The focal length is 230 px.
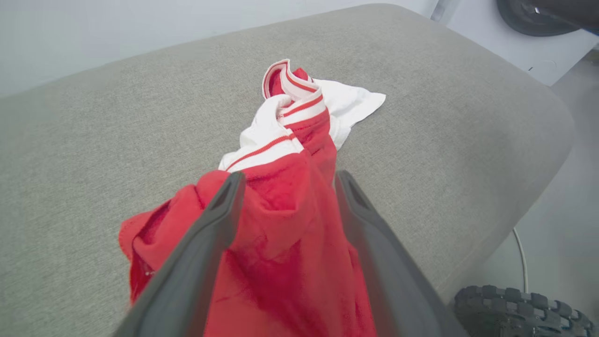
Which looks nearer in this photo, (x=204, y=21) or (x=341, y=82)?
(x=341, y=82)

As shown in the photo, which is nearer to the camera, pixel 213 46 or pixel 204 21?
pixel 213 46

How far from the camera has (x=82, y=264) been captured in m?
0.173

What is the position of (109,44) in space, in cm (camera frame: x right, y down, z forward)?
(-38.6, -24.3, 45.6)

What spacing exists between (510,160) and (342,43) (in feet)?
0.992

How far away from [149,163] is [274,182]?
0.521 ft

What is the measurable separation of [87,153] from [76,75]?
19.5 centimetres

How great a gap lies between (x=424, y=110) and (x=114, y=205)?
370 millimetres

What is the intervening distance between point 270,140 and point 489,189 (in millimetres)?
261

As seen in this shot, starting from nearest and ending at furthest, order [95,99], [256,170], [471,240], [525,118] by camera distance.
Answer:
[256,170], [471,240], [95,99], [525,118]

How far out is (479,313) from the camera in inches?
15.37

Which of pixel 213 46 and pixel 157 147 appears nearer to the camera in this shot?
pixel 157 147

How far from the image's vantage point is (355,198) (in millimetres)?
87

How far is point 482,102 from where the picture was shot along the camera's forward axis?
0.339 m

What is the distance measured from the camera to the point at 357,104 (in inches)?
11.27

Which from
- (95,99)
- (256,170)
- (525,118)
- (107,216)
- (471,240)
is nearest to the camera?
(256,170)

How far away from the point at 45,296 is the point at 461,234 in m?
0.361

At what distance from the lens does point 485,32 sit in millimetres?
851

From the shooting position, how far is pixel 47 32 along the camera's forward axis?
38.9 cm

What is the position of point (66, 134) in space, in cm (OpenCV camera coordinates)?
(-26.0, -3.1, 24.7)

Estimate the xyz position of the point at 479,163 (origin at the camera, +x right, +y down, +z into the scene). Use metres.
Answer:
(0.222, 0.002, 0.272)

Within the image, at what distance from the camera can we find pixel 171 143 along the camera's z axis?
9.58 inches

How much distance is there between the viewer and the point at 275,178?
14.4cm
